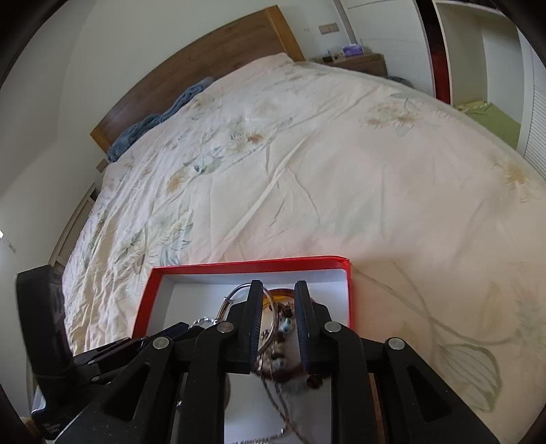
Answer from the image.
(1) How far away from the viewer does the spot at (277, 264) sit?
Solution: 6.0 inches
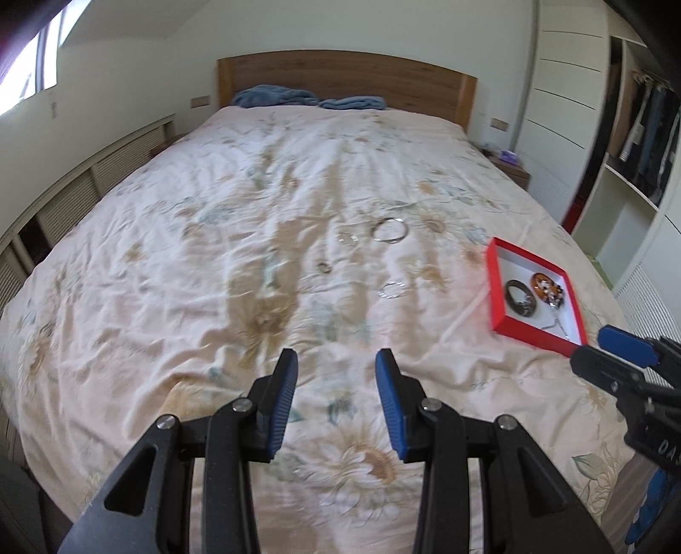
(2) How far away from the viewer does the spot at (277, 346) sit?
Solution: 11.9 inches
